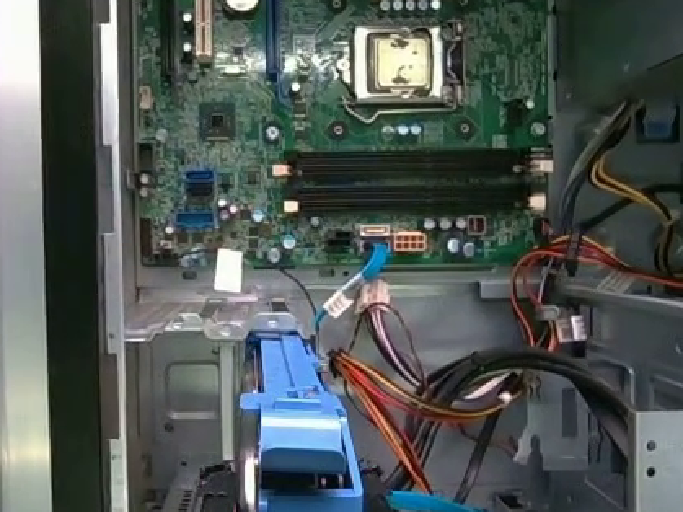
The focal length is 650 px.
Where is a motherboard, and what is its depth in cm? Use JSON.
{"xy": [341, 67], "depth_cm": 38.6}
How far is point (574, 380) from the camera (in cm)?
31.3
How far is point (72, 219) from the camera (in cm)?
23.3
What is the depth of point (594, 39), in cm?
35.0
